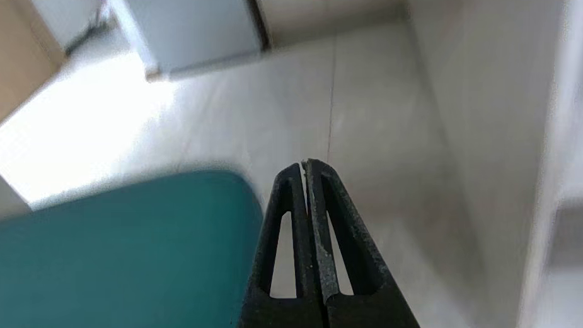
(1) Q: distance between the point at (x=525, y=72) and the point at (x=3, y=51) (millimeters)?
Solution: Best guess: 3040mm.
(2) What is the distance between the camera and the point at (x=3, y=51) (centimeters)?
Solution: 255.9cm, roughly.
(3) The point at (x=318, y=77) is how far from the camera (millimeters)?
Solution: I'd estimate 1767mm.
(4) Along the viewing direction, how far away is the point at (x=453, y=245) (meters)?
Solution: Close to 0.956m.
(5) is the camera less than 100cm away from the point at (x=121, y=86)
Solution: nope
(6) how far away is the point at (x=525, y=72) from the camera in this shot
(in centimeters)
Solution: Approximately 41.3cm.
